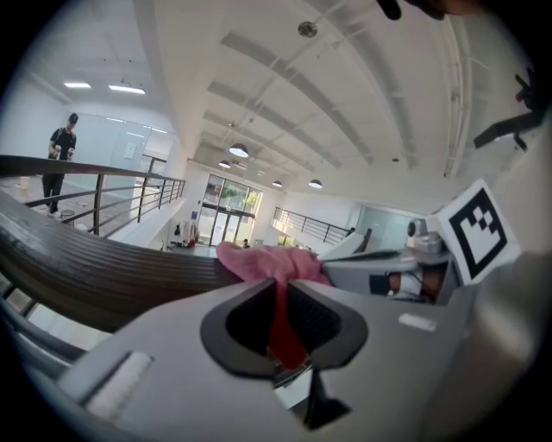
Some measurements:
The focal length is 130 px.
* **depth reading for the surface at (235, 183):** 6.9 metres
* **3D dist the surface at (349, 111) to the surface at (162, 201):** 5.4 metres
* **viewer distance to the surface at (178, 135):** 2.4 metres
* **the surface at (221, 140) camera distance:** 5.1 metres
